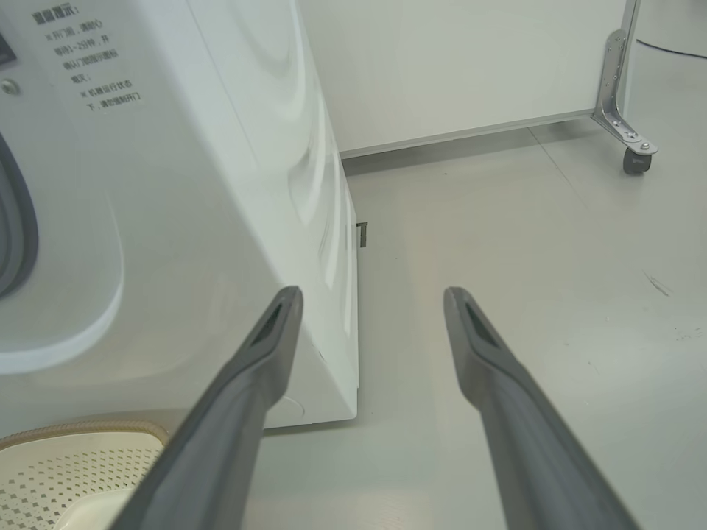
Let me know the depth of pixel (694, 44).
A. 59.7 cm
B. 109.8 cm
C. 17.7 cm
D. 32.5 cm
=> B
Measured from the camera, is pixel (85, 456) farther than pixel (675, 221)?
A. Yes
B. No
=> B
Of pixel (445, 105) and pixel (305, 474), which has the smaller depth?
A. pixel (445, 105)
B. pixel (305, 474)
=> B
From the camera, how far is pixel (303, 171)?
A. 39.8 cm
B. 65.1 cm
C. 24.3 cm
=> A
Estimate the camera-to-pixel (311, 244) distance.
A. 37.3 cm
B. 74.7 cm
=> A
